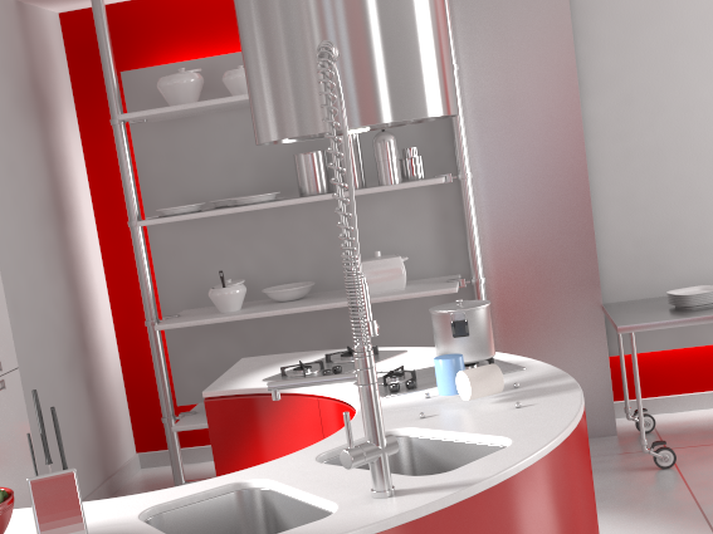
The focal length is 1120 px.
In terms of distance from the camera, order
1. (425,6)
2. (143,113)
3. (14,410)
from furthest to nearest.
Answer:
(143,113) → (14,410) → (425,6)

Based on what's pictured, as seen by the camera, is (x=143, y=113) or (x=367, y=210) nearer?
(x=143, y=113)

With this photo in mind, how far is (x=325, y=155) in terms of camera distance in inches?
211

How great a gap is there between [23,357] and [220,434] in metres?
1.79

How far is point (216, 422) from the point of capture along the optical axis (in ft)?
12.1

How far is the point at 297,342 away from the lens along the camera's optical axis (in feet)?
19.4

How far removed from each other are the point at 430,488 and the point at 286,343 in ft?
12.1

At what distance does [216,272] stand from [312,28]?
2.86 m

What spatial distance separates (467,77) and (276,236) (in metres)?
1.27

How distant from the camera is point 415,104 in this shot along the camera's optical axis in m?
3.27

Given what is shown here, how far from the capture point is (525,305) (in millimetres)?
5671

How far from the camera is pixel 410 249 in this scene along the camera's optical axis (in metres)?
5.78

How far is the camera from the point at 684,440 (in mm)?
5434

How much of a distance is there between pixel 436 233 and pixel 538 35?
108 centimetres

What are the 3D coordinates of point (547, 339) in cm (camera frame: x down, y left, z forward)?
(37, -97, 568)

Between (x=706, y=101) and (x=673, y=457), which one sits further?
(x=706, y=101)

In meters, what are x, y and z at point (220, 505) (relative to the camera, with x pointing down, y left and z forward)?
(0.54, 0.31, 2.48)

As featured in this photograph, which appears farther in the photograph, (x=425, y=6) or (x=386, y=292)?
(x=386, y=292)

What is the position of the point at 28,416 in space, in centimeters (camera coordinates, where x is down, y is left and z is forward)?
(69, 151, 507)

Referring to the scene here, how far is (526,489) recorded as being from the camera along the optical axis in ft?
7.74

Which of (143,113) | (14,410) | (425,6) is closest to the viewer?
(425,6)

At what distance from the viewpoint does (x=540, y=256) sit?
5.64 m

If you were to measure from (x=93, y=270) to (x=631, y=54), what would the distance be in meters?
3.05
